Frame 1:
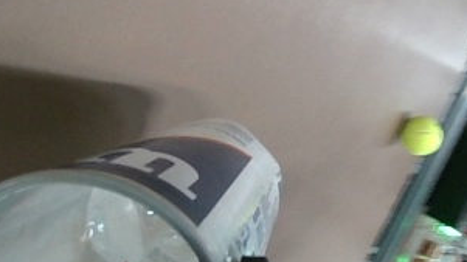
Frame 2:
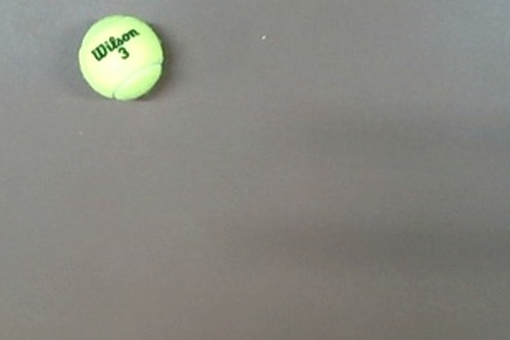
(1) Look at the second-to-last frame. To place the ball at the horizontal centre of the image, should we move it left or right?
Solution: left
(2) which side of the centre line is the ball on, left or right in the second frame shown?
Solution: left
